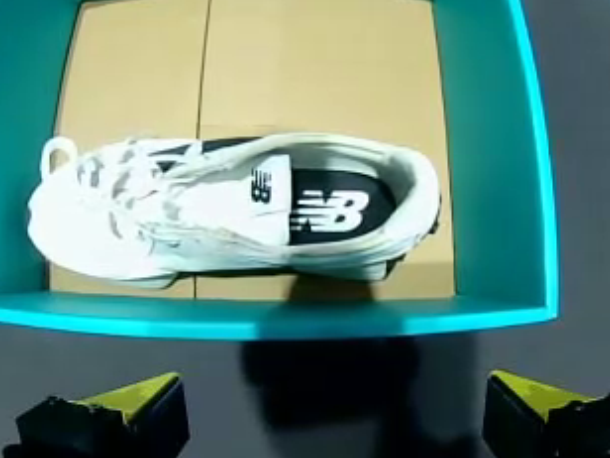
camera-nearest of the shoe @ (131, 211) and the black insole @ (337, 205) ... shoe
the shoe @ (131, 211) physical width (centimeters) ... 7.5
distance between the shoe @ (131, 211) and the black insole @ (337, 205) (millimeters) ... 136
